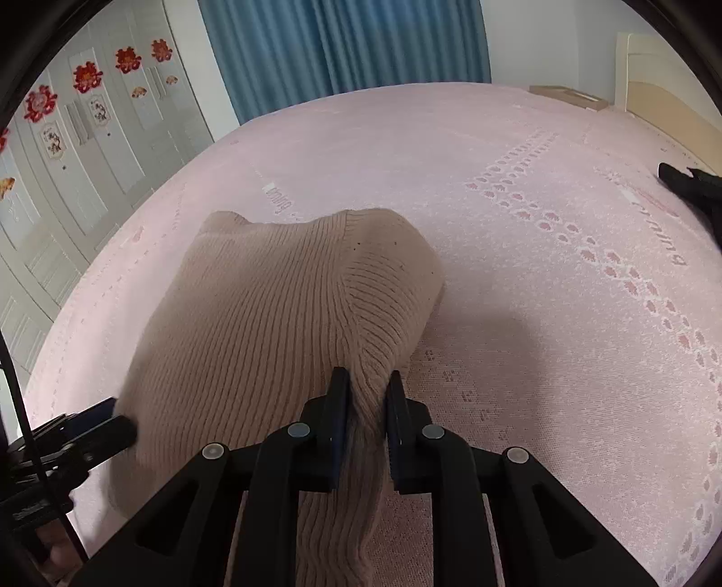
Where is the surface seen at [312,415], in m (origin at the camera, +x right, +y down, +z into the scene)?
(-0.019, 0.037, 0.090)

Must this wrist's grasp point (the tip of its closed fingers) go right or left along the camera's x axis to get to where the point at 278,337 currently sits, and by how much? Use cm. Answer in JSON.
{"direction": "left", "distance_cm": 4.8}

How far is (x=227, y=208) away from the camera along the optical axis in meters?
0.36

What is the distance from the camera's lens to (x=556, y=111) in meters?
0.50

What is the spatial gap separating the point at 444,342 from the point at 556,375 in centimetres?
7.1

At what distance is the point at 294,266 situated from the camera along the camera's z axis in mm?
175

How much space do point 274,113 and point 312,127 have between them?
0.73 m

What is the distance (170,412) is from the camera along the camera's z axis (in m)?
0.13

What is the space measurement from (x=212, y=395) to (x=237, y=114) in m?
2.16

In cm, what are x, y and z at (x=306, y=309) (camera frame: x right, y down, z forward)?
(-3.3, 0.1, 15.1)

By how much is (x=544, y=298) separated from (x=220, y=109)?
2334 mm

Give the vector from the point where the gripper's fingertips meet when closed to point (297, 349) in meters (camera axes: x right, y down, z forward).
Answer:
(-0.036, -0.015, 0.008)

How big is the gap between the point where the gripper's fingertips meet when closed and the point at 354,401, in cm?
2.3

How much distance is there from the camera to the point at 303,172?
377 mm

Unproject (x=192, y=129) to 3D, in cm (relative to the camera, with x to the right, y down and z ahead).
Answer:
(-130.5, -133.9, 146.3)

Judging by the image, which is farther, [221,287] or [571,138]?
[571,138]

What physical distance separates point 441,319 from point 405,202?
0.488ft

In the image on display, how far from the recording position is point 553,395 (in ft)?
0.40

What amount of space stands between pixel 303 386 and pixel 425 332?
7.9 cm

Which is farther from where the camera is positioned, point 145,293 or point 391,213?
point 145,293

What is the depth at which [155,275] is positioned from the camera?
294 millimetres

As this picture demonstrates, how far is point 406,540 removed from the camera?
0.09 meters

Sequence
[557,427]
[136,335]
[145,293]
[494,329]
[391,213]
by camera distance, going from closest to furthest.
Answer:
1. [557,427]
2. [494,329]
3. [391,213]
4. [136,335]
5. [145,293]

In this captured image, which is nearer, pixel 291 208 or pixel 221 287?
pixel 221 287

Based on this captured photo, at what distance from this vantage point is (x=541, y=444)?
0.11m

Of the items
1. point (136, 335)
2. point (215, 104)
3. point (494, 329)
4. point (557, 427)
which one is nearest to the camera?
point (557, 427)

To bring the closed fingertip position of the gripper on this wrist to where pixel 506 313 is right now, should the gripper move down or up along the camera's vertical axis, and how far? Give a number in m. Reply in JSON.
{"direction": "up", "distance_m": 0.033}
